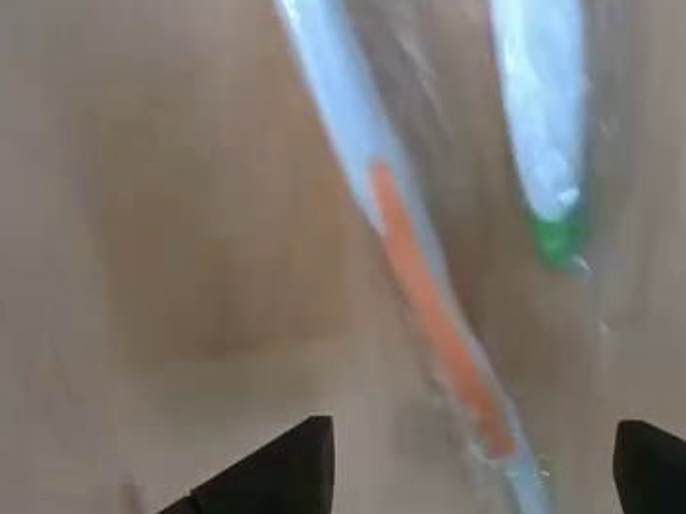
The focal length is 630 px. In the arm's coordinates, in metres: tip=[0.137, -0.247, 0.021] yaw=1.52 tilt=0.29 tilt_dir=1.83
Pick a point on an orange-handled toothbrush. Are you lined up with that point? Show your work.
Orange-handled toothbrush: at (440, 359)
Where the gripper would land: (438, 412)
Gap right in the picture ≈ 0.000 m
Gap up in the picture ≈ 0.011 m
Picture right, in the arm's axes = (cos(yaw), sin(yaw)) = (cos(1.52), sin(1.52)) = (0.051, 0.999)
Picture up, in the arm's axes = (-sin(yaw), cos(yaw)) = (-0.999, 0.051)
Move = gap right × picture right + gap up × picture up = 0.000 × (0.051, 0.999) + 0.011 × (-0.999, 0.051) = (-0.011, 0.001) m
Target = tip + move = (0.137, -0.247) + (-0.011, 0.001) = (0.126, -0.246) m
Distance to move = √((-0.011)² + 0.001²) = 0.011 m
Lined up (within 0.02 m)? 0.011 < 0.02, so yes
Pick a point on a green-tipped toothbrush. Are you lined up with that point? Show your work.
Green-tipped toothbrush: at (544, 128)
Where the gripper would land: (438, 412)
Gap right in the picture ≈ 0.015 m
Gap up in the picture ≈ 0.055 m
Picture right, in the arm's axes = (cos(yaw), sin(yaw)) = (cos(1.52), sin(1.52)) = (0.051, 0.999)
Picture up, in the arm's axes = (-sin(yaw), cos(yaw)) = (-0.999, 0.051)
Move = gap right × picture right + gap up × picture up = 0.015 × (0.051, 0.999) + 0.055 × (-0.999, 0.051) = (-0.054, 0.018) m
Target = tip + move = (0.137, -0.247) + (-0.054, 0.018) = (0.083, -0.229) m
Distance to move = √((-0.054)² + 0.018²) = 0.057 m
Lined up (within 0.02 m)? 0.057 ≥ 0.02, so no
